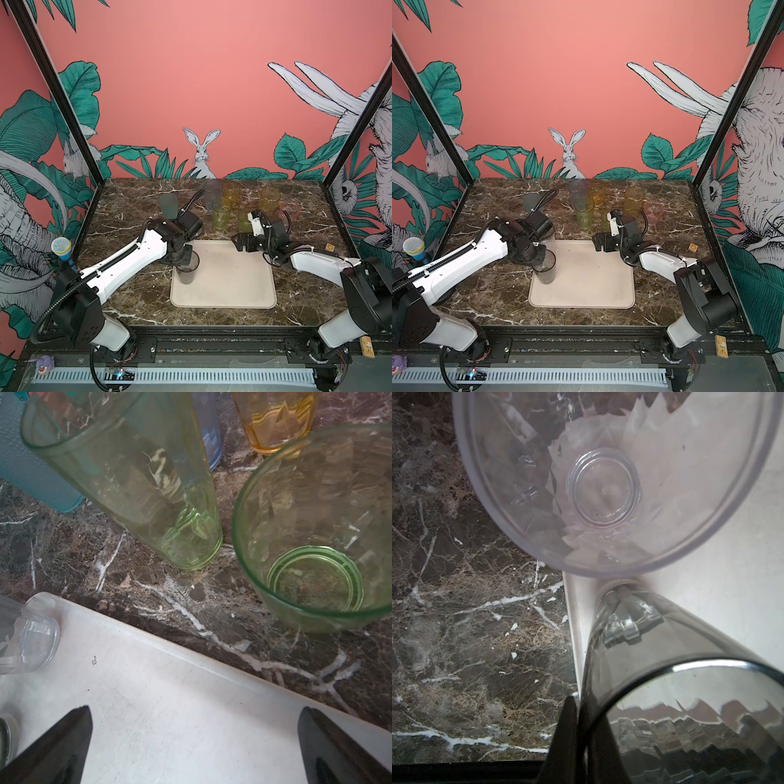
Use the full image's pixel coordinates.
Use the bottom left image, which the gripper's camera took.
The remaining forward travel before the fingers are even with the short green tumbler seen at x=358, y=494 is 66 mm.
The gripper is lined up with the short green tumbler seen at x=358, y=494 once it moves 88 mm right and 80 mm up.
